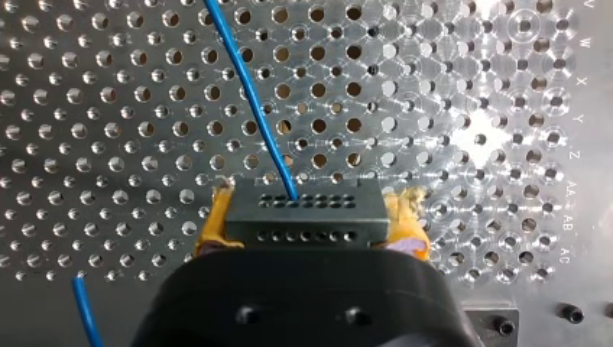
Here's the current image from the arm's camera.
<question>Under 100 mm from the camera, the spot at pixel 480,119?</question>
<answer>no</answer>
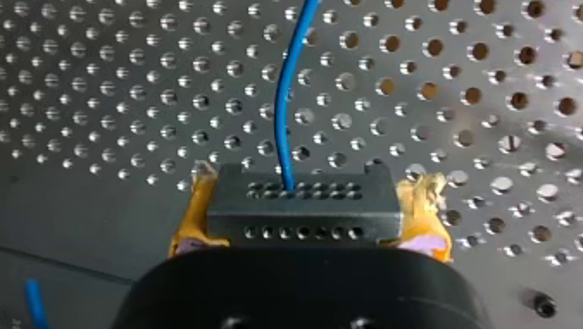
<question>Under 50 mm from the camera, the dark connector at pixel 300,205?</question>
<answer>no</answer>
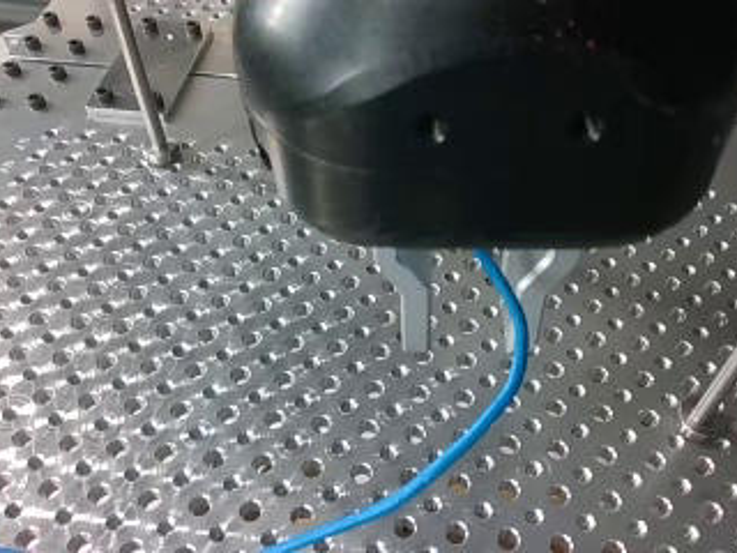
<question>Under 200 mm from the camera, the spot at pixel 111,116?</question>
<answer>no</answer>
